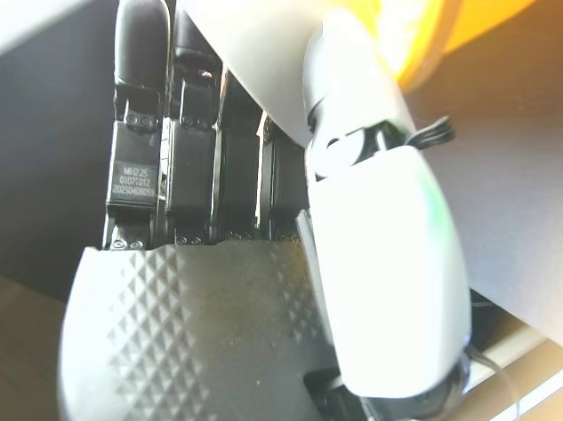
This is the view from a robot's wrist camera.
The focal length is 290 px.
<question>The point at (469, 238) nearer to the lens than the point at (475, 378)?</question>
<answer>Yes</answer>
<question>Is the point at (479, 238) in excess of 20 centimetres from the lens?</question>
<answer>Yes</answer>
<question>How much distance separates the camera from the point at (546, 294)? (Unit: centimetres)</question>
<answer>Around 30.1 centimetres</answer>
<question>Depth to the point at (518, 231), please. (Unit: centimetres)</question>
<answer>Around 30.5 centimetres</answer>
<question>How far away from the viewer does the point at (550, 301) sit? (Unit: centimetres)</question>
<answer>Around 29.7 centimetres</answer>
<question>Please give distance of the point at (475, 378) from the point at (518, 231). (Unit: centimetres)</question>
<answer>Around 37.5 centimetres</answer>
